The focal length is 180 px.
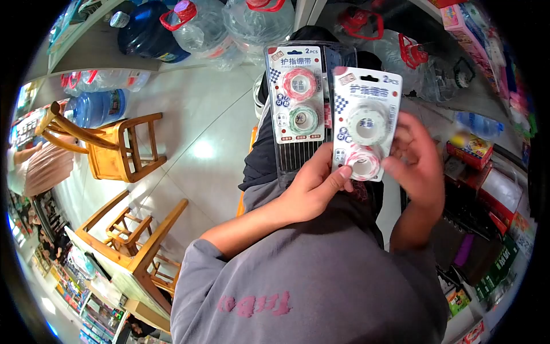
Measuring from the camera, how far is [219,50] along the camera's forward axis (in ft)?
1.73

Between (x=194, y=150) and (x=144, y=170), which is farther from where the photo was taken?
(x=194, y=150)

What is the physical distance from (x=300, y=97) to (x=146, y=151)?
1.10 metres

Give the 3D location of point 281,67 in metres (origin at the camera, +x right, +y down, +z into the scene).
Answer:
(0.011, -0.175, 0.240)

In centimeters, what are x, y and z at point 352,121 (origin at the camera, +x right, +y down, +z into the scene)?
(9.1, -6.5, 18.3)

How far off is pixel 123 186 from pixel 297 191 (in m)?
1.52

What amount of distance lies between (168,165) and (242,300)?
1043mm

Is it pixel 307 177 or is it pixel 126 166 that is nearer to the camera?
pixel 307 177

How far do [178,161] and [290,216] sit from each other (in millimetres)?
967

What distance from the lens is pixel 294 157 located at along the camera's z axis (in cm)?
37.4

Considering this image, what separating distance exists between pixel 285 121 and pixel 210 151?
75.7 centimetres

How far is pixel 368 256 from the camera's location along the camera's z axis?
22.6 cm

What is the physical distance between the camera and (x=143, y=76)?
2.103ft

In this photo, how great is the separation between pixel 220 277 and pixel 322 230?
19.0 centimetres

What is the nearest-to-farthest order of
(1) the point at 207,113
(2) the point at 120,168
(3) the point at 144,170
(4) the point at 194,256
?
(4) the point at 194,256, (2) the point at 120,168, (3) the point at 144,170, (1) the point at 207,113

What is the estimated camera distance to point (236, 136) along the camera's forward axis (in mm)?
911

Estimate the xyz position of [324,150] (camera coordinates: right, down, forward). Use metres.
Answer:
(0.070, -0.037, 0.236)

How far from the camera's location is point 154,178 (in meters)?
1.02

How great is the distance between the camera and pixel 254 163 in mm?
412

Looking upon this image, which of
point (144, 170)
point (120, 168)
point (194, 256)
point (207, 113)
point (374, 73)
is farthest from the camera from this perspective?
point (207, 113)

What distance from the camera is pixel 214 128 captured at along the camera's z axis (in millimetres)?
897

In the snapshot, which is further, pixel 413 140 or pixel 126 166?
pixel 126 166

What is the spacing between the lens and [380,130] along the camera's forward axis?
175mm
